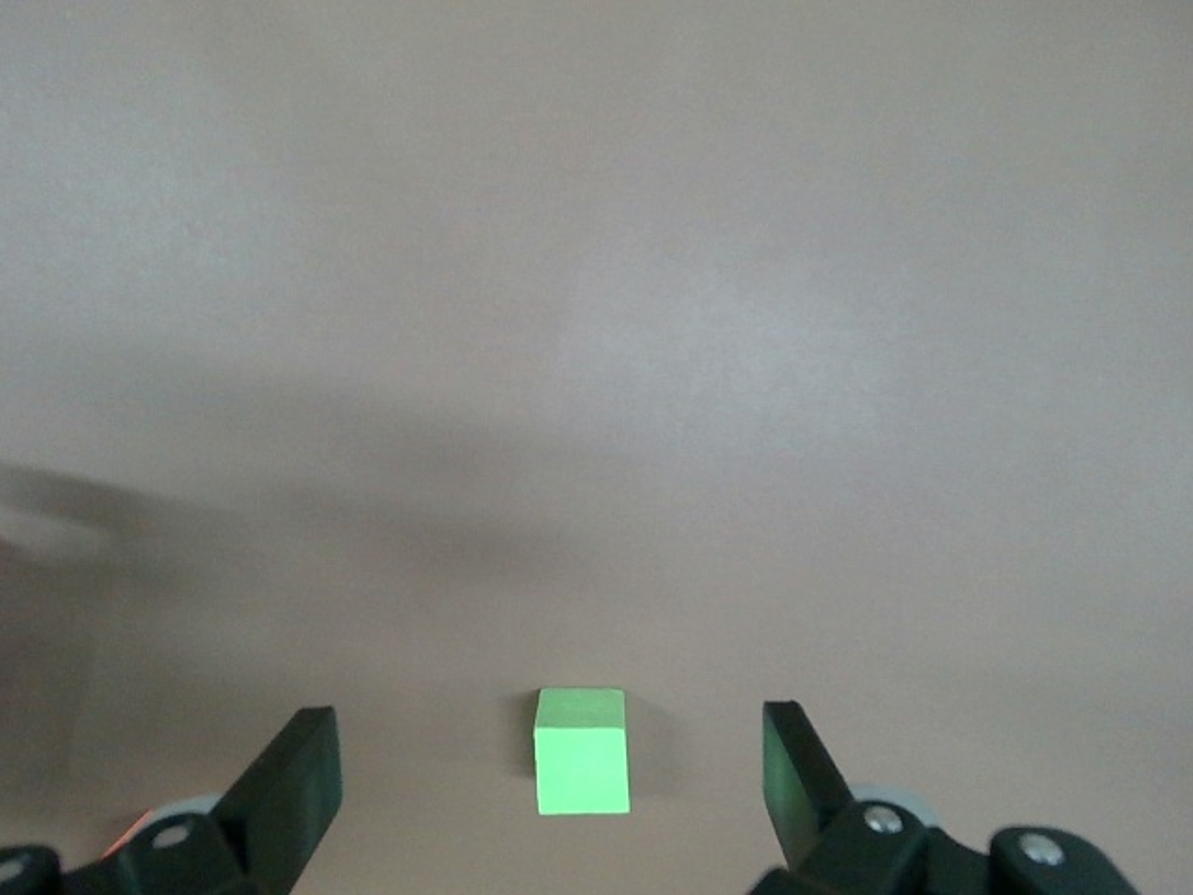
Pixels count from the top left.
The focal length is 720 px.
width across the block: 58 millimeters.
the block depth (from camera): 459 millimeters.
